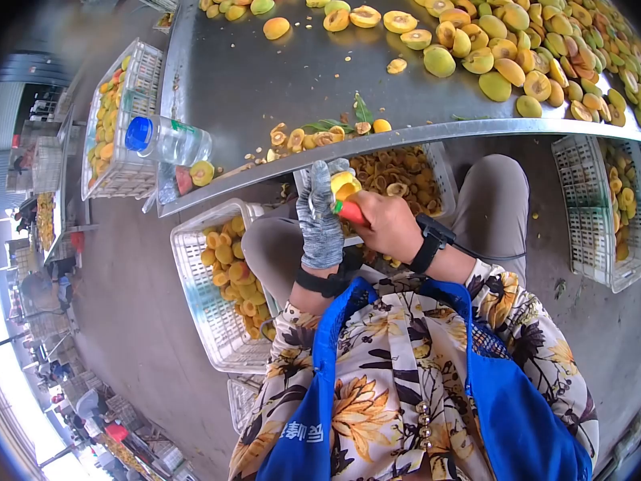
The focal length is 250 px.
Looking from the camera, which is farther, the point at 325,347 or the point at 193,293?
the point at 193,293

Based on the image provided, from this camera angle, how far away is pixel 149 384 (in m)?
1.450

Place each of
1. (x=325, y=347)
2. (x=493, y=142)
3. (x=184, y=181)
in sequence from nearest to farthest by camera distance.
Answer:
(x=325, y=347) → (x=184, y=181) → (x=493, y=142)

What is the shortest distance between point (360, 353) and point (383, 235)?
0.143 m

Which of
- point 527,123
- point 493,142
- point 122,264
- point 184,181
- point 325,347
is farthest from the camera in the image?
point 122,264

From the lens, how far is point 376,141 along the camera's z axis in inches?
13.79

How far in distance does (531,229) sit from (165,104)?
1244mm

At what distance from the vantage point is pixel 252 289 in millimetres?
765

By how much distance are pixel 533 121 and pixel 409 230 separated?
1.060 feet

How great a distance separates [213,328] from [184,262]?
26.0 centimetres

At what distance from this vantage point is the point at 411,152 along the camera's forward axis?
2.153 feet

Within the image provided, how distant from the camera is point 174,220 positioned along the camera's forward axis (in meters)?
1.070

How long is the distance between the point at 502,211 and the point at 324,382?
0.346m

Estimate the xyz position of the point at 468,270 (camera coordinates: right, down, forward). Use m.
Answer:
(0.188, 0.037, 0.271)

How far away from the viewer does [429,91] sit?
0.364m

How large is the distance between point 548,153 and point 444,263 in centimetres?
83.7

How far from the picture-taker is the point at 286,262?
41.0 centimetres

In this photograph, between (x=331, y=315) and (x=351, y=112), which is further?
(x=351, y=112)

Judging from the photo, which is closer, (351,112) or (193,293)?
(351,112)

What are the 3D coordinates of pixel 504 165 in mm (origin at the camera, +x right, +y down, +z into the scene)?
(301, -126, 306)

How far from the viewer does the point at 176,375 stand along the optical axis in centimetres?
128.7

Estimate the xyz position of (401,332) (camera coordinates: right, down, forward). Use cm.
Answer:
(9.5, 10.8, 26.7)

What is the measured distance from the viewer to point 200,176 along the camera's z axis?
48.2 cm
